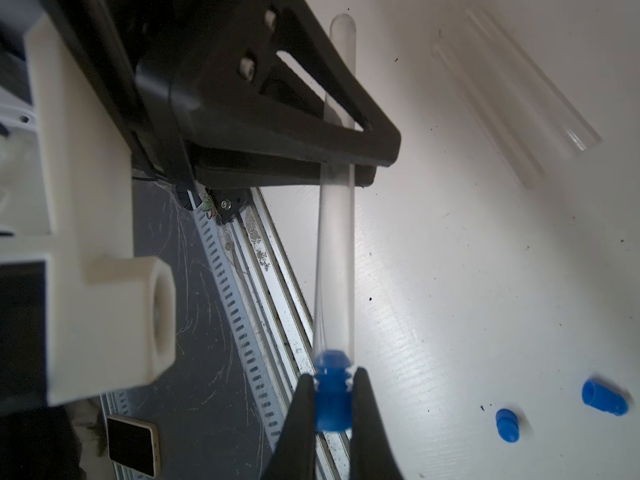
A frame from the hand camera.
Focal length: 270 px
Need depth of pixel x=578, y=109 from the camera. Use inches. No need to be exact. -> The image puts pixel x=578, y=109 at a depth of 8 inches.
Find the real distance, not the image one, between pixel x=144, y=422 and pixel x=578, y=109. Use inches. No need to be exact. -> Taking depth into account, pixel x=144, y=422 and pixel x=578, y=109 are 28 inches apart.
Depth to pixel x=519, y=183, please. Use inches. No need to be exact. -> In camera coordinates, pixel x=519, y=183 has a depth of 8 inches.
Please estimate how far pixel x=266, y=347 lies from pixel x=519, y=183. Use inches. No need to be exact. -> The Euclidean distance from pixel x=266, y=347 to pixel x=519, y=183 measures 13 inches.
